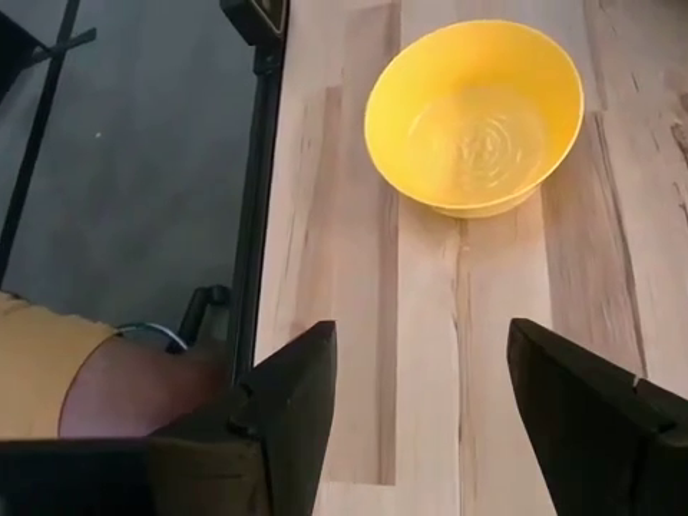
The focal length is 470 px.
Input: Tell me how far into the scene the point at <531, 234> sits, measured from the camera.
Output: Approx. 26.5 centimeters.
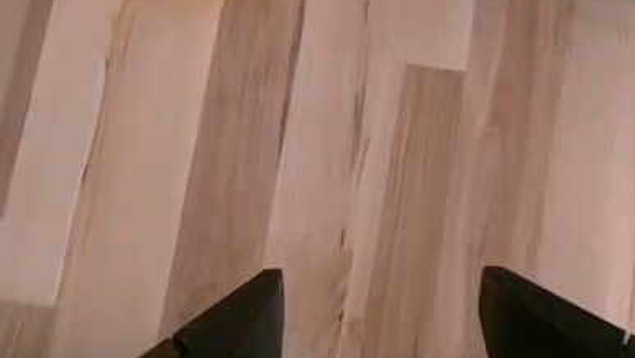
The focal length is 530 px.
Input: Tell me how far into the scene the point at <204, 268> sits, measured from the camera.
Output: Approx. 26.6 centimeters.
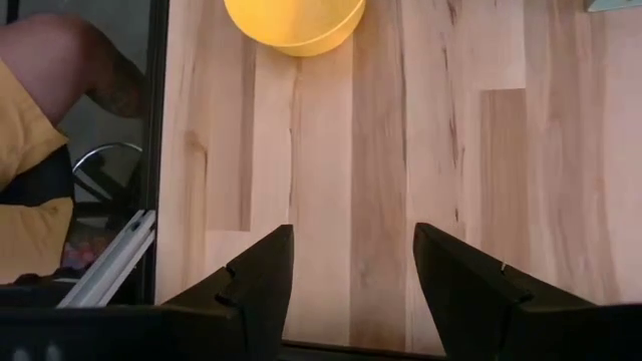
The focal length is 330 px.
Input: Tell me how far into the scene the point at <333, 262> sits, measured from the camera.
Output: Approx. 26.7 centimeters.
